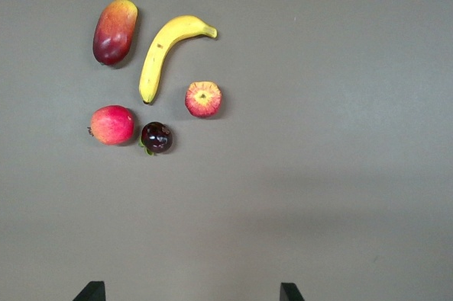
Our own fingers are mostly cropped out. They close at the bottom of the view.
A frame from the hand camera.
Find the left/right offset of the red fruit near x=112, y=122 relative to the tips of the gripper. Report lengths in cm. left by 17.0 cm
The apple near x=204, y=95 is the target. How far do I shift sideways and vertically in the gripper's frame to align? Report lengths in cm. left by 0.2 cm, then up by 19.3 cm
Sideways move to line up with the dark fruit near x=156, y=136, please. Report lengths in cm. left by 9.2 cm
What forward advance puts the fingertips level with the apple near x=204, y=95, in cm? 38.7 cm
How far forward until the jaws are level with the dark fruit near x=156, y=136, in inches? 15.9 in
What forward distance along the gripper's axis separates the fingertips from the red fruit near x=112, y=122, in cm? 39.0 cm
